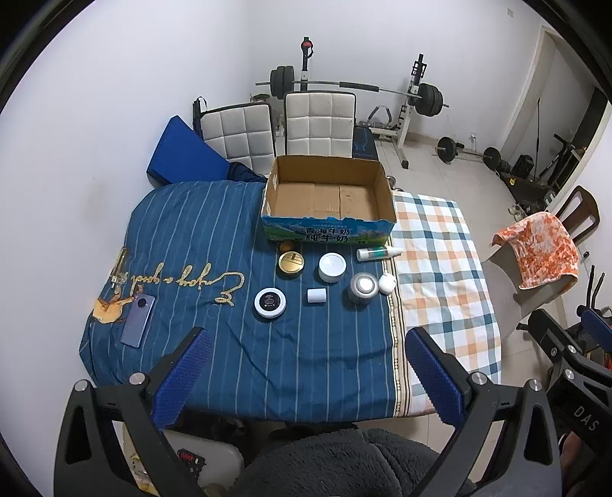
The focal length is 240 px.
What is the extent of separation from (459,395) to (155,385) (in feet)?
0.37

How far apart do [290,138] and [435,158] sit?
1879mm

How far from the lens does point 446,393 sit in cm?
7.0

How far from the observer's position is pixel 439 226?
2.141 ft

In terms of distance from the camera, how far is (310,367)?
0.45m

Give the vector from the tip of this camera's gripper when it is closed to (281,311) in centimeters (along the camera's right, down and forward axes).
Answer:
(-5.2, 7.5, 36.5)

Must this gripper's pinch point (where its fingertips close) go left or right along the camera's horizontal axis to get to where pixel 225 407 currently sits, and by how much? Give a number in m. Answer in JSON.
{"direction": "left", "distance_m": 0.166}

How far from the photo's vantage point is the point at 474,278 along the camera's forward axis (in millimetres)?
557

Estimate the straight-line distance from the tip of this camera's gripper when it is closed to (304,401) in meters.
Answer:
0.37

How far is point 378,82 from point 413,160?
35.58 inches

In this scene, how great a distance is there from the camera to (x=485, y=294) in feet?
1.75

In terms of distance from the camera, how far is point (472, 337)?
469 mm

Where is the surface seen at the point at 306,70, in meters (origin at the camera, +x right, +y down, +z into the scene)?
(0.008, -1.662, 1.574)

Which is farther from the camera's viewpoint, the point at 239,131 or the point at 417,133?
the point at 417,133

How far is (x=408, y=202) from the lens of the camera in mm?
700

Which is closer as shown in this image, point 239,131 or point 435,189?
point 239,131

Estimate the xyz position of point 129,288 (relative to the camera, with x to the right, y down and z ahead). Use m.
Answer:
(-0.492, 0.079, 0.521)

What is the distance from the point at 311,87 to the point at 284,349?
7.408ft

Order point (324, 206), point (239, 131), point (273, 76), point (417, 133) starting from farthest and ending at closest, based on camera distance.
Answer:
point (417, 133), point (273, 76), point (239, 131), point (324, 206)

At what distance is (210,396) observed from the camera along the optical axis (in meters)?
0.40

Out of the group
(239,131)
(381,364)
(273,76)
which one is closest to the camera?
(381,364)

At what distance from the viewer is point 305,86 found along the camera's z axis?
1705 mm

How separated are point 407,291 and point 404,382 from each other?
0.22 metres

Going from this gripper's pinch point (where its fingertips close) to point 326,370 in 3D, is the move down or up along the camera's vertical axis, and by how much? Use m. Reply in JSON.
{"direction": "down", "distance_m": 0.191}

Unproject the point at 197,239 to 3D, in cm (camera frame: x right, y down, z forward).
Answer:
(-30.4, -5.7, 61.1)

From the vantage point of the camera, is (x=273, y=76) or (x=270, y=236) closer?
(x=270, y=236)

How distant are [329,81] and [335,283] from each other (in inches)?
78.30
